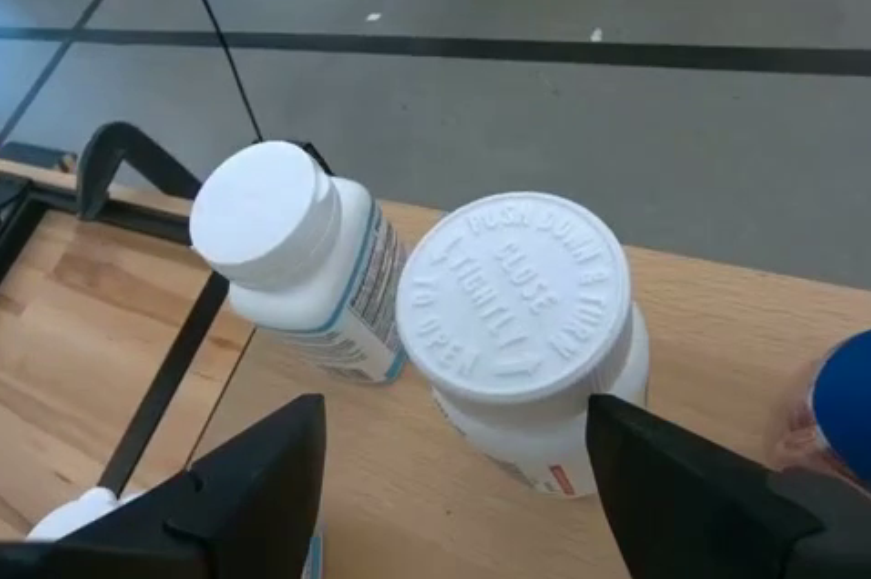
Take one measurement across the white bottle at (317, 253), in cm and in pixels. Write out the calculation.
True size ~ 4.9 cm
Edges: (268, 328), (362, 187)
Size in the image = sqrt((362 - 268)**2 + (328 - 187)**2) = 169 px
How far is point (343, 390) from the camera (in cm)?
22.1
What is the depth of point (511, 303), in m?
0.109
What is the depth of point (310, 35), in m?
2.015
